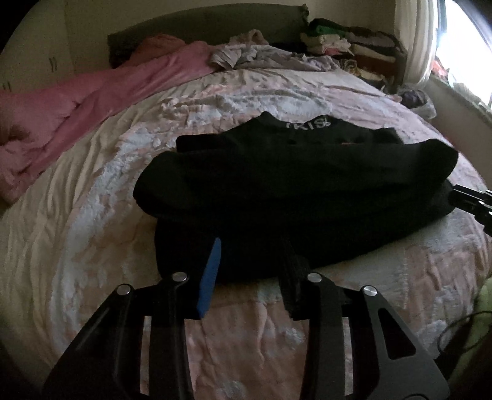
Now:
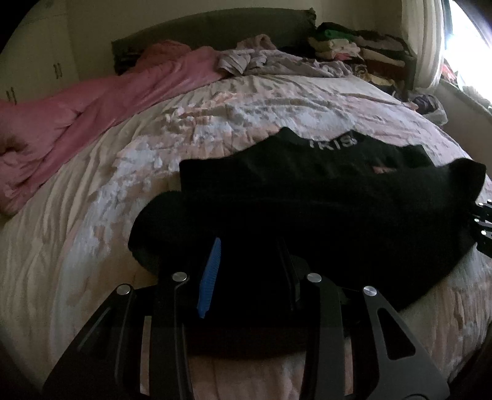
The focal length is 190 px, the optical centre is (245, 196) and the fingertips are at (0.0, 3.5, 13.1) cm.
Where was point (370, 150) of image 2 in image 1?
[342, 130]
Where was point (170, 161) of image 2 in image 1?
[167, 140]
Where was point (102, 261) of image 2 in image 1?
[106, 221]
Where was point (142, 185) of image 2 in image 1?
[144, 159]
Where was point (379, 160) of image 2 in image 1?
[349, 138]
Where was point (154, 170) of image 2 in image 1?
[153, 147]
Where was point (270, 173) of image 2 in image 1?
[250, 145]
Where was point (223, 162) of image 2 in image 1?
[212, 137]
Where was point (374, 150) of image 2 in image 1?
[346, 131]
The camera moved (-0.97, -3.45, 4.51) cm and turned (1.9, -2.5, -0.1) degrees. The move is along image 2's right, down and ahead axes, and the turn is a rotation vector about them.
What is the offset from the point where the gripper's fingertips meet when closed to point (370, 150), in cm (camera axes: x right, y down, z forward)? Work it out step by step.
Match in image 1: (342, 130)
Lens distortion: too large to triangulate
Depth ≈ 24.1 cm
Right of the camera ≈ 19.4 cm
Down from the camera ≈ -7.2 cm
Offset = (right, down, depth) - fingertips = (19.4, -7.2, 24.1) - (0.0, 3.5, 13.1) = (19.4, -10.7, 11.0) cm
Between the fingers? no
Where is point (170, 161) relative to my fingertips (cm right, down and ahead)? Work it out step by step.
Match in image 1: (167, 140)
Lens distortion: too large to triangulate
Depth ≈ 26.2 cm
Right of the camera ≈ -11.1 cm
Down from the camera ≈ -5.2 cm
Offset = (right, down, depth) - fingertips = (-11.1, -5.2, 26.2) - (0.0, 3.5, 13.1) = (-11.1, -8.7, 13.1) cm
Between the fingers? no
